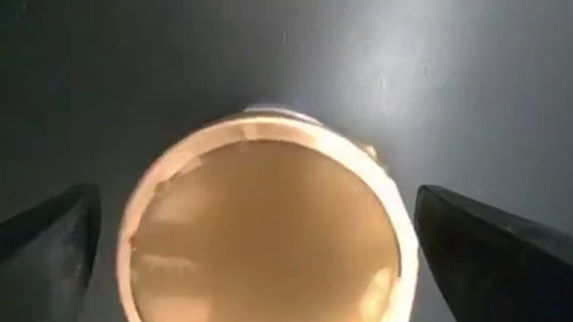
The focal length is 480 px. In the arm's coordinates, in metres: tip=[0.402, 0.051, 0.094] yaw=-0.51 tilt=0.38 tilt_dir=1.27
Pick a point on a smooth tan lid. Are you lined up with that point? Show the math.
Smooth tan lid: pixel (263, 244)
Spot straight below the gripper: (262, 205)
Gap right in the picture ~ -0.001 m
Gap up in the picture ~ -0.005 m
Picture right, in the arm's axes = (cos(yaw), sin(yaw)) = (cos(-0.51), sin(-0.51)) = (0.873, -0.488)
Picture up, in the arm's axes = (-sin(yaw), cos(yaw)) = (0.488, 0.873)
Move = gap right * picture right + gap up * picture up = -0.001 * (0.873, -0.488) + (-0.005) * (0.488, 0.873) = (-0.003, -0.004) m
Goal = tip + move = (0.402, 0.051) + (-0.003, -0.004) = (0.399, 0.047) m
Length of the move = sqrt((-0.003)**2 + (-0.004)**2) = 0.005 m
Lined up (within 0.02 m)? 0.005 < 0.02, so yes
